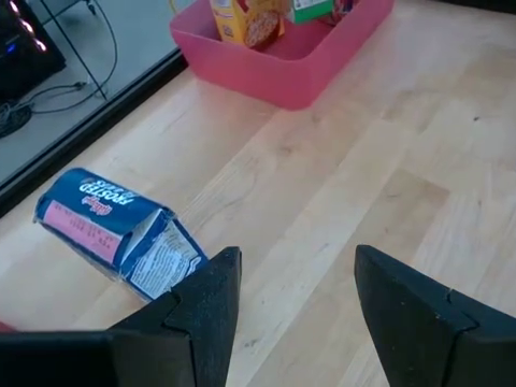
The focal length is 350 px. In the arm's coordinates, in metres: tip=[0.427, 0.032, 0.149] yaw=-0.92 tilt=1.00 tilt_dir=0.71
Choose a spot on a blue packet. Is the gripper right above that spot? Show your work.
Blue packet: pixel (116, 232)
Spot straight below the gripper: (302, 363)
Error right in the image ≈ -0.086 m
Error up in the image ≈ 0.036 m
Image right, in the arm's axes = (cos(yaw), sin(yaw)) = (cos(-0.92), sin(-0.92)) = (0.606, -0.796)
Image up, in the arm's axes = (-sin(yaw), cos(yaw)) = (0.796, 0.606)
Move = error right × image right + error up × image up = -0.086 × (0.606, -0.796) + 0.036 × (0.796, 0.606) = (-0.023, 0.090) m
Target = tip + move = (0.427, 0.032) + (-0.023, 0.090) = (0.404, 0.122) m
Length of the move = √((-0.023)² + 0.090²) = 0.093 m
Lined up (within 0.02 m)? 0.093 ≥ 0.02, so no
